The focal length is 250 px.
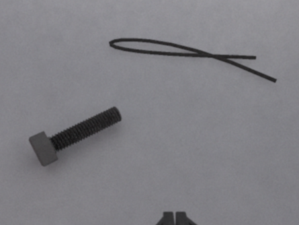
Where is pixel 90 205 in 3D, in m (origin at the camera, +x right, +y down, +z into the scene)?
(-0.056, 0.087, 0.240)

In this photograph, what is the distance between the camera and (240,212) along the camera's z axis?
0.783 feet

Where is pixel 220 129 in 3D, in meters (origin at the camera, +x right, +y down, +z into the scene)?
(0.088, 0.021, 0.308)

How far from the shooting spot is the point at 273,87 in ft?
1.203

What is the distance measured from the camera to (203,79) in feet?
1.224

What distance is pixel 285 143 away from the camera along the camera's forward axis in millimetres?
297

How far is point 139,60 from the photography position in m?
0.399

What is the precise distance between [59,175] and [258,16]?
0.495 m

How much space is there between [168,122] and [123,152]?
69mm

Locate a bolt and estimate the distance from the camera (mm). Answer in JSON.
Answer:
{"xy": [71, 135], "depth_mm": 268}

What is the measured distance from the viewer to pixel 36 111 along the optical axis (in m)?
0.317

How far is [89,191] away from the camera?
0.249m

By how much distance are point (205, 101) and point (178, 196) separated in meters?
0.144

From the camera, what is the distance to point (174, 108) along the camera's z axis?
32.9 centimetres
